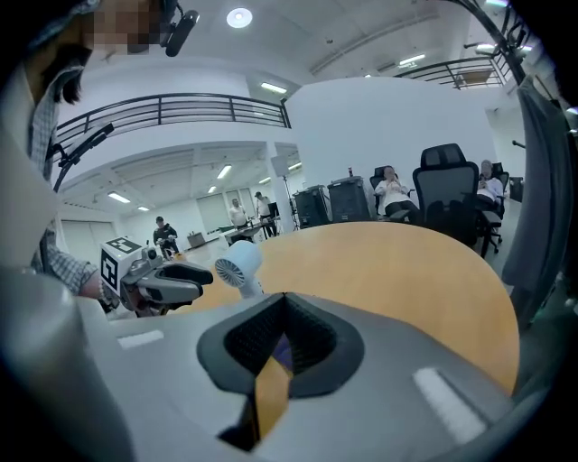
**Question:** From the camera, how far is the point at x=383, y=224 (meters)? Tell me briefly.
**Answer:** The point at x=383, y=224 appears at a camera distance of 0.518 meters.

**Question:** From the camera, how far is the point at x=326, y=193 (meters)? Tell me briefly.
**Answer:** The point at x=326, y=193 appears at a camera distance of 2.158 meters.

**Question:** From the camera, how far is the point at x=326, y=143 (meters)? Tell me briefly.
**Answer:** The point at x=326, y=143 appears at a camera distance of 1.934 meters.

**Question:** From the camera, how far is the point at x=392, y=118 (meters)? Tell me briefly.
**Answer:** The point at x=392, y=118 appears at a camera distance of 1.191 meters.

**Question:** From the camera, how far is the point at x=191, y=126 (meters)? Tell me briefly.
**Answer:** The point at x=191, y=126 appears at a camera distance of 1.326 meters.

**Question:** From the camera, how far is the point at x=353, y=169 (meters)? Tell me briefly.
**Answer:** The point at x=353, y=169 appears at a camera distance of 1.809 meters.

